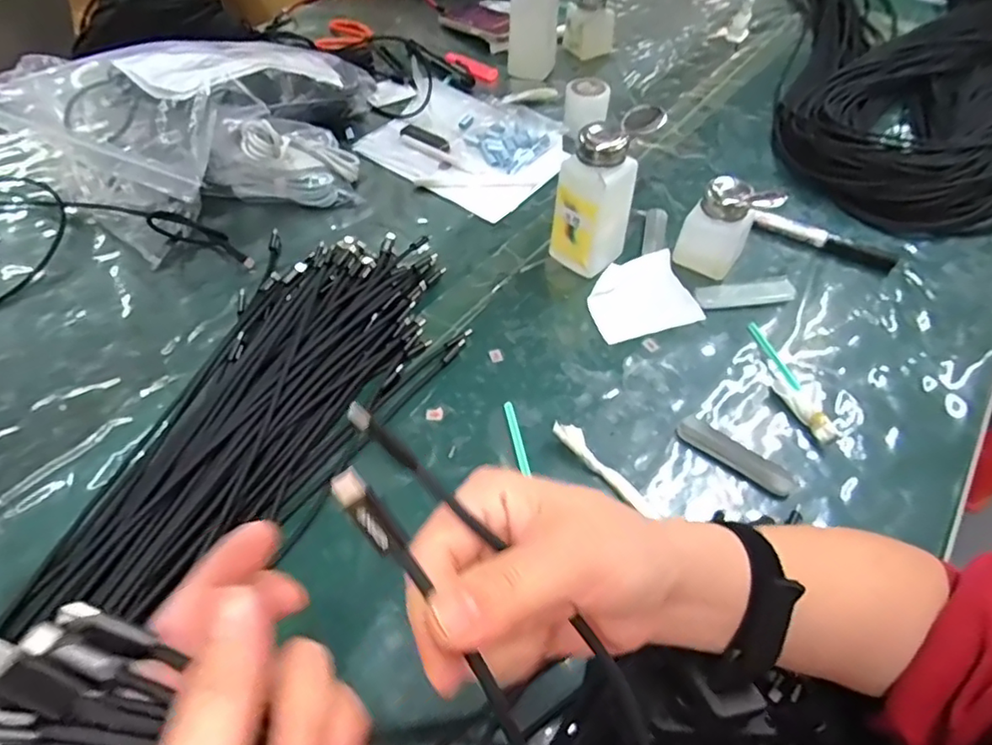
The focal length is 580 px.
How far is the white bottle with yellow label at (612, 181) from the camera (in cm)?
50.2
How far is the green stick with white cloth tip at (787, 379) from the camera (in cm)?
45.6
